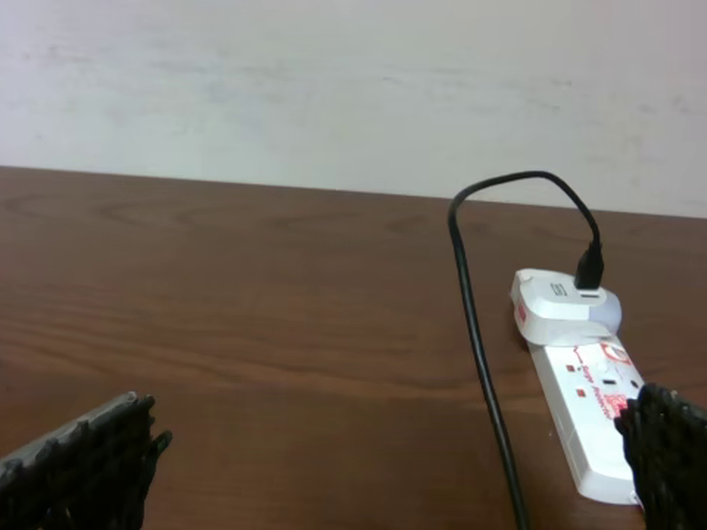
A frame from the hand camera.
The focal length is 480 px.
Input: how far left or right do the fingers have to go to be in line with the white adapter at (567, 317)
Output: right by 129 millimetres
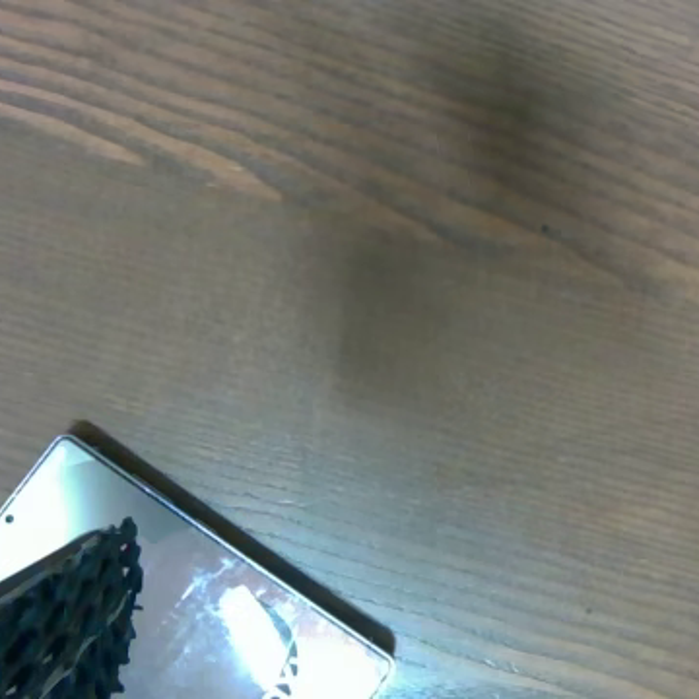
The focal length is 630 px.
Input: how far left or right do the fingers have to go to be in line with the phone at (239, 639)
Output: left by 80 millimetres
